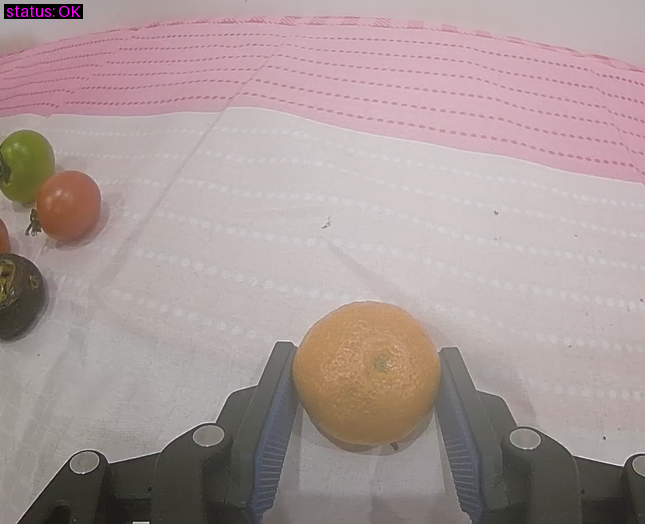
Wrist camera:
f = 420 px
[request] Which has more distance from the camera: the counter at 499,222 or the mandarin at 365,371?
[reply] counter
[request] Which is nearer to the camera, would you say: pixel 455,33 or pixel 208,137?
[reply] pixel 208,137
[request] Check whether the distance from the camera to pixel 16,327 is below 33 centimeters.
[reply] Yes
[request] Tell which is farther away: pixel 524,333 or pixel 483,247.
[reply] pixel 483,247
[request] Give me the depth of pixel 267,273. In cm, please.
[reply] 15.2
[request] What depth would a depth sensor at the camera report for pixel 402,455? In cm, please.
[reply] 11.2
